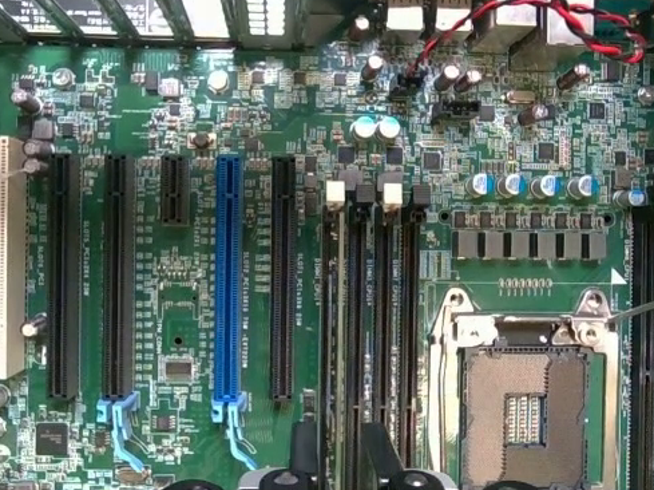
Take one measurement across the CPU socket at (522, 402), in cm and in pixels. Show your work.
Physical size ≈ 7.8 cm
Endpoints: (428, 402), (618, 402)
Size in pixels = 618 - 428 = 190 px
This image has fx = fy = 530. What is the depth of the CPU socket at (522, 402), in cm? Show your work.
Depth = focal length · physical size / size in pixels = 530 · 7.8 / 190 = 21.8 cm
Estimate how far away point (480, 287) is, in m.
0.208
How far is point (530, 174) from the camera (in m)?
0.209
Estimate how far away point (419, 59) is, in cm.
18.0
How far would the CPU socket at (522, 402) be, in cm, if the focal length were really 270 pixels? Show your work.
Depth = focal length · physical size / size in pixels = 270 · 7.8 / 190 = 11.1 cm
